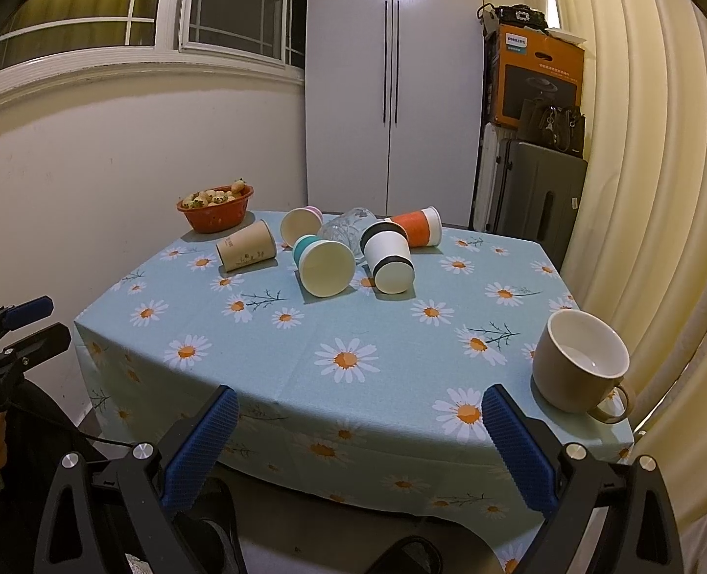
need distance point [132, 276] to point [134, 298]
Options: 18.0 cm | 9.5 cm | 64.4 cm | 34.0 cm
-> 9.5 cm
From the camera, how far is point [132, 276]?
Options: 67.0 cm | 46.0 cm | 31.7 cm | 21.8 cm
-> 46.0 cm
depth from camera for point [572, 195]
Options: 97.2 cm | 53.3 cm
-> 97.2 cm
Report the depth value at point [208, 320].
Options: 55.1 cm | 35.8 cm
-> 35.8 cm
